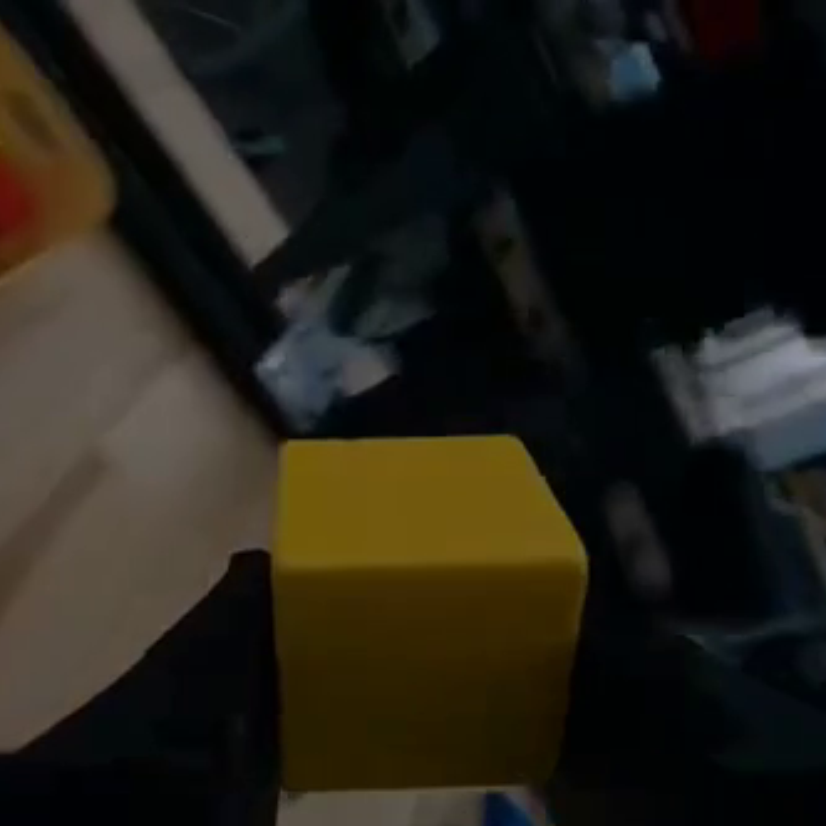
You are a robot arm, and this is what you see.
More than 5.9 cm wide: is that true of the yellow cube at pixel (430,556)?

nope

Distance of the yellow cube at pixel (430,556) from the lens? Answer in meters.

Looks like 0.078 m.

